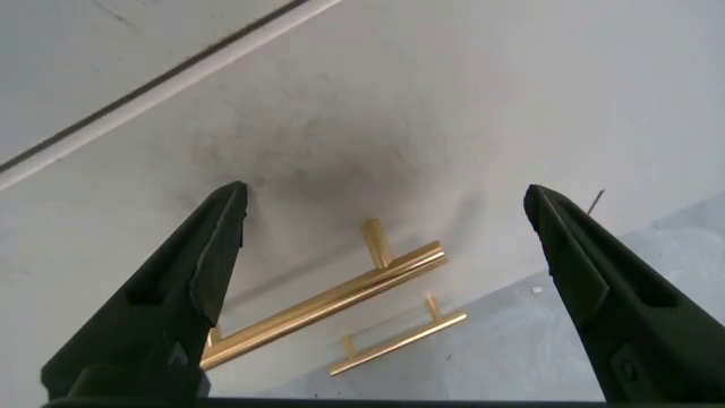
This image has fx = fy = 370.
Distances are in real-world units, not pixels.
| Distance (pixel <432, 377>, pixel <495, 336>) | 11.6 cm |
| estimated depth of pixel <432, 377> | 56.3 cm |
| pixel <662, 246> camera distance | 53.5 cm |
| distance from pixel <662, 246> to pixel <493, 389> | 32.5 cm |
